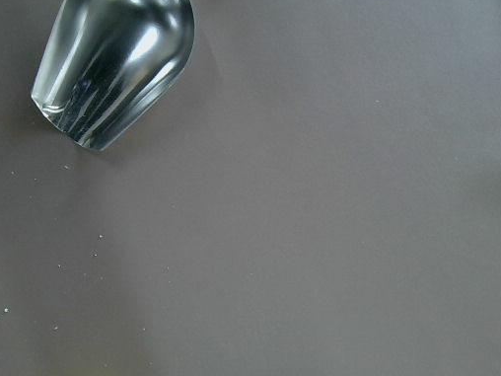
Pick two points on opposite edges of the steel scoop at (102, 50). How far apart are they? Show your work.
Physical size ≈ 9.6 cm
Edge pixels: (51, 32), (176, 77)
Size in the image = √((176 - 51)² + (77 - 32)²) = 133 px
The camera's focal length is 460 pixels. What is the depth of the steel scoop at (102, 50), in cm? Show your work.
Depth = focal length × physical size / size in the image = 460 × 9.6 / 133 = 33.2 cm
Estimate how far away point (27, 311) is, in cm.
38.5
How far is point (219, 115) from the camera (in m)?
0.370
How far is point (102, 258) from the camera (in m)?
0.382
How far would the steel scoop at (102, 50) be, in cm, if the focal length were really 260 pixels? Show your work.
Depth = focal length × physical size / size in the image = 260 × 9.6 / 133 = 18.8 cm
